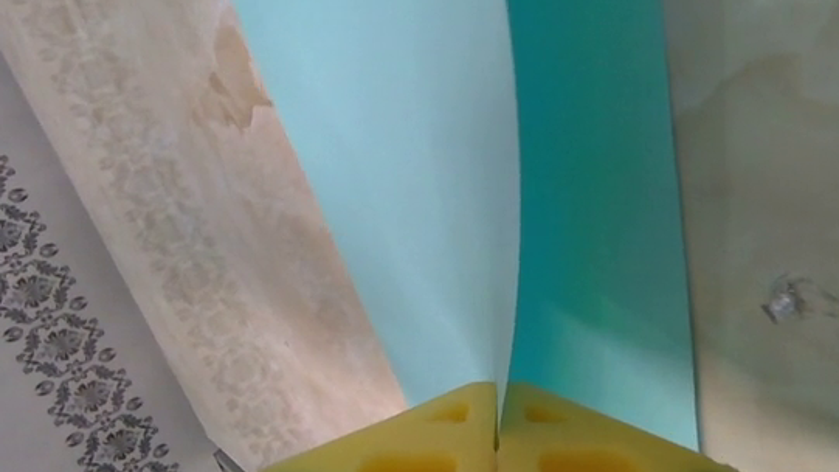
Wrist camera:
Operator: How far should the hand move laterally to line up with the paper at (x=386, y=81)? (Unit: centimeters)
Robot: left 2.2 cm
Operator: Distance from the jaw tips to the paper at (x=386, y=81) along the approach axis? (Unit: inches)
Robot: 1.9 in
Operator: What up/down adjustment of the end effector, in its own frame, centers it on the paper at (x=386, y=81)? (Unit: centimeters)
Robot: up 3.7 cm
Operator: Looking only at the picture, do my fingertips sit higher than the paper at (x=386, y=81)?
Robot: no
